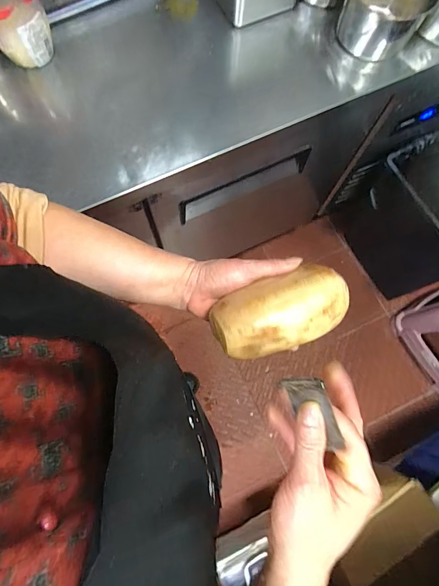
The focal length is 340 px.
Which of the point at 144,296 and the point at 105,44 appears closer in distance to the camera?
the point at 144,296

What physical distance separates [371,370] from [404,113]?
849 mm

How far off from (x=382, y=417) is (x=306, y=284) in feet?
3.52

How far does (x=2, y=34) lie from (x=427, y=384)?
1449mm

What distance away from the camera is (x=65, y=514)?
161 mm

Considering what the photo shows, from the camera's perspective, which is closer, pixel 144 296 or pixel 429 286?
pixel 144 296

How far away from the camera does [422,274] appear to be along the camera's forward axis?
120.5cm

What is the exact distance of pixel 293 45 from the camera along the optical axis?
652 millimetres

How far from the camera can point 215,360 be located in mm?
1211

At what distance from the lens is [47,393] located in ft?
0.60

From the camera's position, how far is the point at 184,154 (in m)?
0.56

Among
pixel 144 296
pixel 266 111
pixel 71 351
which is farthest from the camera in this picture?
pixel 266 111

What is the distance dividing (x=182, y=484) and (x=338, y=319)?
0.650 feet

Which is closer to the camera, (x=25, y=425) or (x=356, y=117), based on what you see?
(x=25, y=425)

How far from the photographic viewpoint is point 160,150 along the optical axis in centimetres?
56.5

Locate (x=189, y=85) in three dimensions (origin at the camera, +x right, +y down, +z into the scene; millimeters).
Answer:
(-61, -416, 668)

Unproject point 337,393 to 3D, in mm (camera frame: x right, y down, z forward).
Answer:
(98, 84, 287)

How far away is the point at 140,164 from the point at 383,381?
3.665 feet

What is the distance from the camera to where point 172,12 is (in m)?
0.66

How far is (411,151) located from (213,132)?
2.055ft

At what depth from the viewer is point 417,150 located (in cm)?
92.1

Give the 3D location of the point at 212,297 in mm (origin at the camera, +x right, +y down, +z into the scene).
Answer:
(-9, 4, 354)

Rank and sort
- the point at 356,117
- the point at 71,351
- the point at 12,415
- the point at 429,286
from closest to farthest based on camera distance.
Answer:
the point at 12,415 < the point at 71,351 < the point at 356,117 < the point at 429,286
